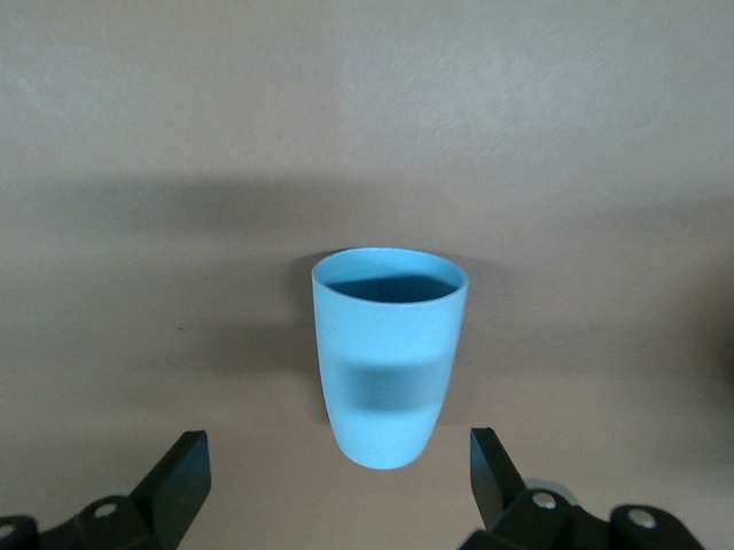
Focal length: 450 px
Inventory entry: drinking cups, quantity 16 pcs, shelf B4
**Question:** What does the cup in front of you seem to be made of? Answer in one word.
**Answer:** Plastic

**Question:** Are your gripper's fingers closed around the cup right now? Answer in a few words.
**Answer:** No, they are apart.

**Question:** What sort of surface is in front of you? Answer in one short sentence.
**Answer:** It is a plain, smooth, greyish-beige surface.

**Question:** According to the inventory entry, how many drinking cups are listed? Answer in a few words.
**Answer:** 16 pcs

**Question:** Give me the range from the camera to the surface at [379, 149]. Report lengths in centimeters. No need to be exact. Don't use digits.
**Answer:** Twenty-four centimetres.

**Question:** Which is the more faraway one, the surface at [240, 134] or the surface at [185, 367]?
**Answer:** The surface at [185, 367].

